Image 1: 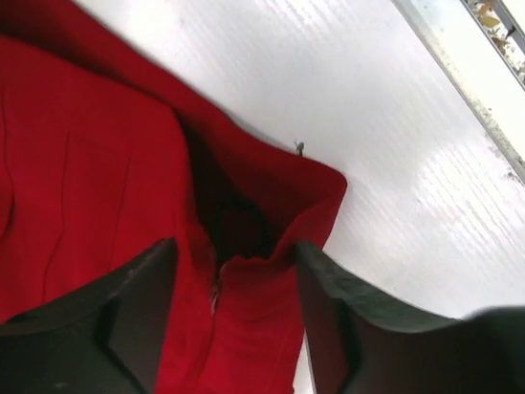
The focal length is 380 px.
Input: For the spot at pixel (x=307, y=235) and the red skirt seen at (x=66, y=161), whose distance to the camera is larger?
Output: The red skirt seen at (x=66, y=161)
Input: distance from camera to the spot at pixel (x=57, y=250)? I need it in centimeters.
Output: 24.8 centimeters
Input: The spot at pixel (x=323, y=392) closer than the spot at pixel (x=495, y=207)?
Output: Yes
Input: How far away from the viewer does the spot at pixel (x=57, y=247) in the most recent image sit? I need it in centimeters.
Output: 24.7 centimeters
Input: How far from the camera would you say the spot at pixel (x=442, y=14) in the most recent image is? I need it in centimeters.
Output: 14.1 centimeters
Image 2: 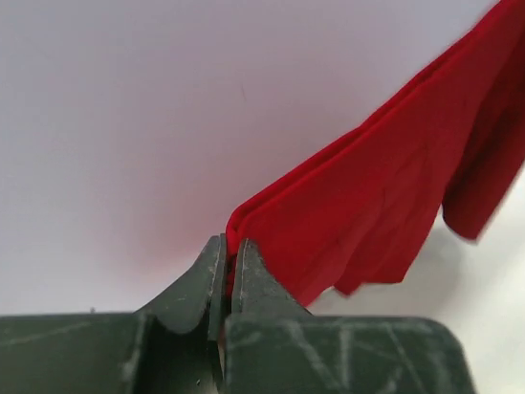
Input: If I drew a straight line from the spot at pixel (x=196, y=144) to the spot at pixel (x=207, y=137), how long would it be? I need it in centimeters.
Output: 1.5 centimeters
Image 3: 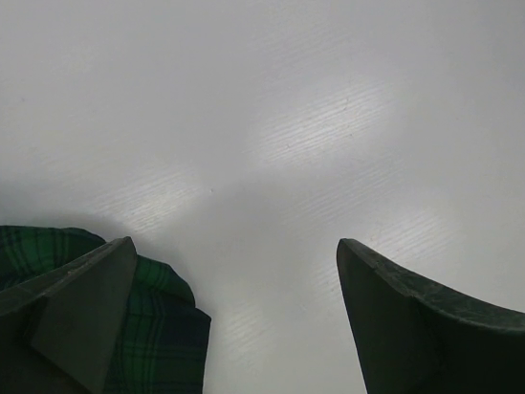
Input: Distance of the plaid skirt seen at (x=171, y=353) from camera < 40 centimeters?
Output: Yes
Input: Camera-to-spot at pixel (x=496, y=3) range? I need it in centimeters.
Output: 39.1 centimeters
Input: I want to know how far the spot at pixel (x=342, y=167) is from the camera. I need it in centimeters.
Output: 35.7 centimeters
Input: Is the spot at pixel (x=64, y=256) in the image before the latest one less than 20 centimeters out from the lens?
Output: No
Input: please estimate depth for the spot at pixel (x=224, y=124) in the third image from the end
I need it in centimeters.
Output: 18.7 centimeters
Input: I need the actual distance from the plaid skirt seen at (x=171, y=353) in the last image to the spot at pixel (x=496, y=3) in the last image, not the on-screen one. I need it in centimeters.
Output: 45.7 centimeters
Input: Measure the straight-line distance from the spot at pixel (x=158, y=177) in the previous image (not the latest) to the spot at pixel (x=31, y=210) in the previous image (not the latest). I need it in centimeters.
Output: 12.2 centimeters
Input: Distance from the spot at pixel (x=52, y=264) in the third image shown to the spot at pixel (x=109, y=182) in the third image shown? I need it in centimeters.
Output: 10.4 centimeters
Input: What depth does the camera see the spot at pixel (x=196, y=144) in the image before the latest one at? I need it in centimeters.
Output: 39.2 centimeters
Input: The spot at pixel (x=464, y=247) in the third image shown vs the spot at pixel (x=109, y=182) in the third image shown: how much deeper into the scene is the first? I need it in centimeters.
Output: 5.7 centimeters
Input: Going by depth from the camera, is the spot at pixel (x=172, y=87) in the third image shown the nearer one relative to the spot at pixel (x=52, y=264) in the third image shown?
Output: No
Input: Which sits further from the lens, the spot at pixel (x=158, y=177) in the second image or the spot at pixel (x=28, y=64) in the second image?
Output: The spot at pixel (x=158, y=177) in the second image
